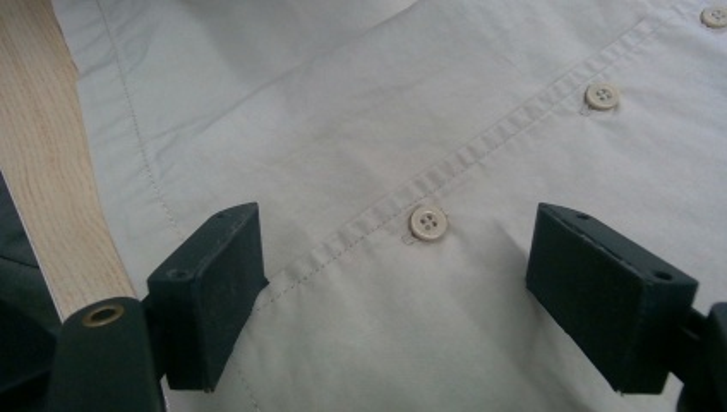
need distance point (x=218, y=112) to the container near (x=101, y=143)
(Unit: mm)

I can't spot any container.

